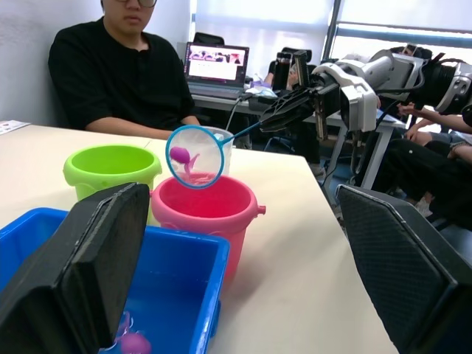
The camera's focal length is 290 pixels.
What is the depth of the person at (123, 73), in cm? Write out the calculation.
True span: about 44.3 cm
Edges: (59, 100), (175, 52)
Span in pixels = sqrt((175 - 59)^2 + (100 - 52)^2) = 126 px
Distance = focal length * true span / span in pixels = 290 * 44.3 / 126 = 102.0 cm
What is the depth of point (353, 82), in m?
0.339
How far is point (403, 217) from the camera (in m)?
0.070
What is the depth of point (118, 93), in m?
0.963
